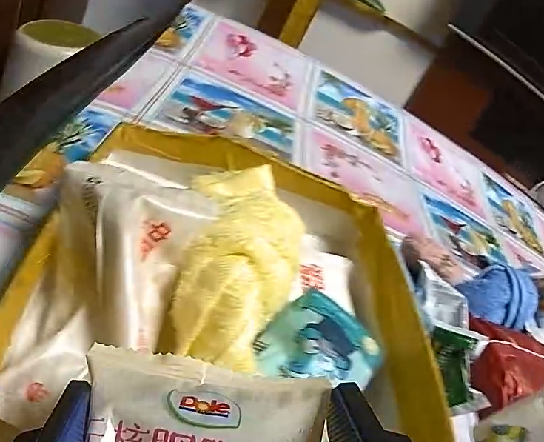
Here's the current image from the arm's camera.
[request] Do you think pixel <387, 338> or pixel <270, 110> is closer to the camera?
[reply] pixel <387, 338>
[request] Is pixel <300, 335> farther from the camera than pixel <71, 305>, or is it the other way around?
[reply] pixel <300, 335>
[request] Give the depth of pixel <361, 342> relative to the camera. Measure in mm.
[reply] 219 mm
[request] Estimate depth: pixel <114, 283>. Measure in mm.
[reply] 159 mm
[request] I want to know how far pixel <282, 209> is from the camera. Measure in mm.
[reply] 250 mm
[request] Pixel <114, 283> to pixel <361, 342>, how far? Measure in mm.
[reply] 125 mm
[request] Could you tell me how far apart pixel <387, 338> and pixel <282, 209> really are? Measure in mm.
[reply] 92 mm
